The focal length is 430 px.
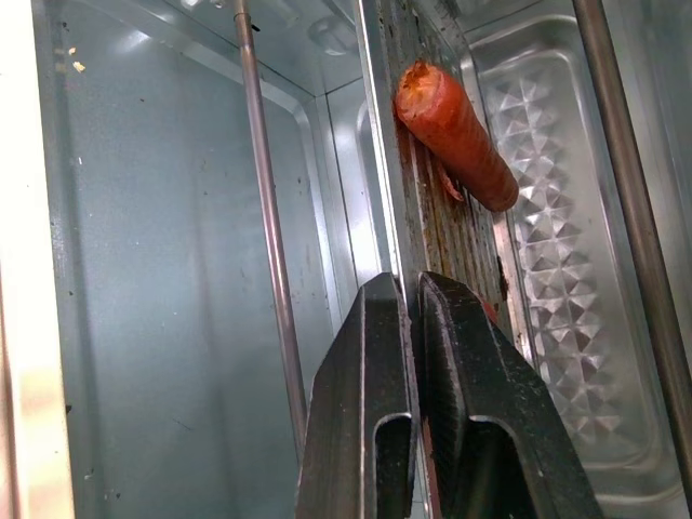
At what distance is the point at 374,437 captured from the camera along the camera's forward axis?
0.057 metres

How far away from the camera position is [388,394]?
0.062 m

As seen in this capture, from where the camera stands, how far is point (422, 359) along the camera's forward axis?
86 millimetres

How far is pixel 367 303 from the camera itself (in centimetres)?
8.1

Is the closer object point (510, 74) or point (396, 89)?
point (396, 89)

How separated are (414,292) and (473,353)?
0.027 meters

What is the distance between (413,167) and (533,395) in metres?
0.067

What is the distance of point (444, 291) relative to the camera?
0.082 meters

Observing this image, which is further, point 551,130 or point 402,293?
point 551,130

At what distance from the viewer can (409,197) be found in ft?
0.345

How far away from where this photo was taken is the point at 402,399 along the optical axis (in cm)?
6.1

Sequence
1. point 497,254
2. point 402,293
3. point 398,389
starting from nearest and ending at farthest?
point 398,389 → point 402,293 → point 497,254

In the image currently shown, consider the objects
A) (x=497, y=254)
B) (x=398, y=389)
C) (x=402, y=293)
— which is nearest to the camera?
(x=398, y=389)

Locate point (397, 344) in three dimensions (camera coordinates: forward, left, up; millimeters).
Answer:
(69, -9, -14)

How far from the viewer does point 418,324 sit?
0.089m

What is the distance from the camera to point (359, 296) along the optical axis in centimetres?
8.5

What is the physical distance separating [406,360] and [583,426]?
0.215 metres

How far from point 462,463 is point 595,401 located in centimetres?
20.6

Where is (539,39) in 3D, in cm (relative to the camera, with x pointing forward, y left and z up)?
(22.4, -10.5, 11.7)

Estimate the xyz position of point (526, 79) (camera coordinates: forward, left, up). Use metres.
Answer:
(0.236, -0.103, 0.100)

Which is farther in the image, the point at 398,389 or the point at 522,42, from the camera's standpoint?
the point at 522,42
